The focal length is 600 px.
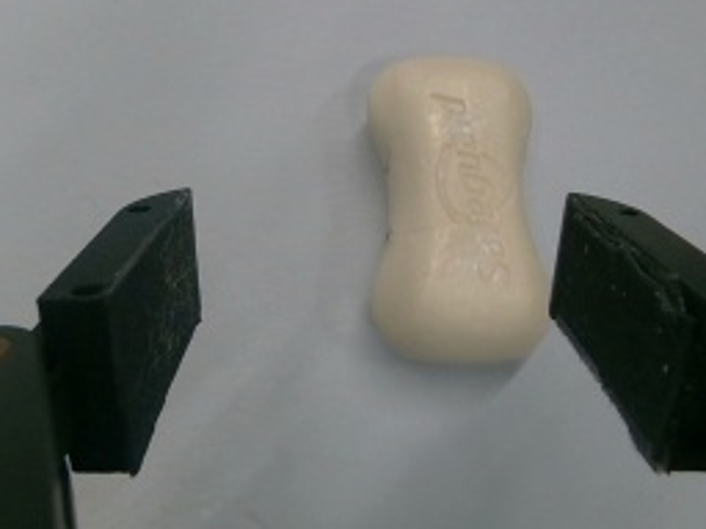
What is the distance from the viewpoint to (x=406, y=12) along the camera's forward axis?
0.213 meters

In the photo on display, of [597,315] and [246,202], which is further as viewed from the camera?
[246,202]

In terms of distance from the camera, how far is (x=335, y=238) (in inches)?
7.52

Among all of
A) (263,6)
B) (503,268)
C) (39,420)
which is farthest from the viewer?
(263,6)

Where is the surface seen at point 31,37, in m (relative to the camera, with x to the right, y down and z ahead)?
(-0.107, -0.076, 0.194)

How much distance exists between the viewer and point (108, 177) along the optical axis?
0.186 m

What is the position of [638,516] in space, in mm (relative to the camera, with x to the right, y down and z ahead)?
(85, 75, 182)

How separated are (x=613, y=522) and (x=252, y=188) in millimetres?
149

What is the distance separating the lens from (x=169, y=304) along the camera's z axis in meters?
0.092

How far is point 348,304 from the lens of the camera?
18.7 cm

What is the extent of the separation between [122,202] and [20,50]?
6.4cm

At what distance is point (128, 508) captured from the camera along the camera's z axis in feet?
0.540

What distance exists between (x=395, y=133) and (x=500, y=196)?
0.117 feet

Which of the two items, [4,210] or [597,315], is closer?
[597,315]

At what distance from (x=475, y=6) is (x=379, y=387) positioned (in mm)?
141

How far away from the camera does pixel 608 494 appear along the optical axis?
0.598ft

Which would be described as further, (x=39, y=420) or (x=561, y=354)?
(x=561, y=354)

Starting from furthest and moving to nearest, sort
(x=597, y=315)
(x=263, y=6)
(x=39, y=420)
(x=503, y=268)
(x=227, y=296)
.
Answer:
(x=263, y=6) → (x=227, y=296) → (x=503, y=268) → (x=597, y=315) → (x=39, y=420)

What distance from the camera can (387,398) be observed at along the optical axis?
18.1 centimetres

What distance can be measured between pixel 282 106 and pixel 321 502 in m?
0.125

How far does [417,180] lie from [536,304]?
47 millimetres

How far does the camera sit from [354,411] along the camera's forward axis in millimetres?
179

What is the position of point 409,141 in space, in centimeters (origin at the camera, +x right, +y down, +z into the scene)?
(1.6, -3.5, 17.2)
